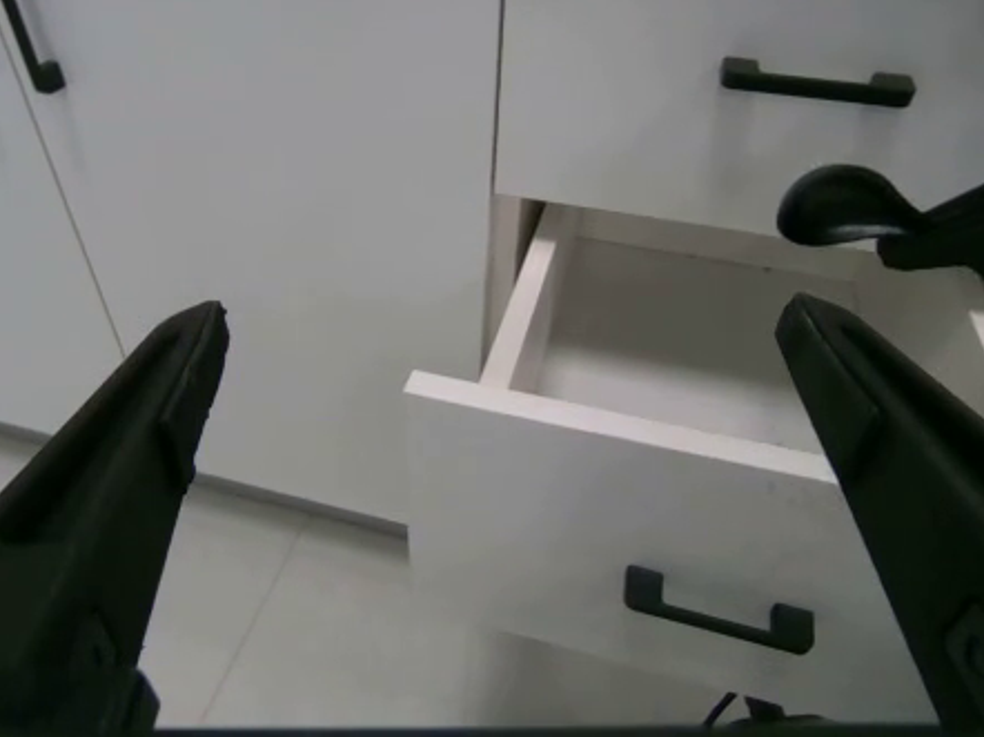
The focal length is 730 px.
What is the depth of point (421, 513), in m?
0.436
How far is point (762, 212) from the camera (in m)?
0.485
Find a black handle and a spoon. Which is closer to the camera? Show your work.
Black handle: pixel (815, 85), depth ≈ 40.7 cm
Spoon: pixel (842, 203), depth ≈ 29.8 cm
Depths: 29.8 < 40.7
Closer: spoon
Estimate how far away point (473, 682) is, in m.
0.770
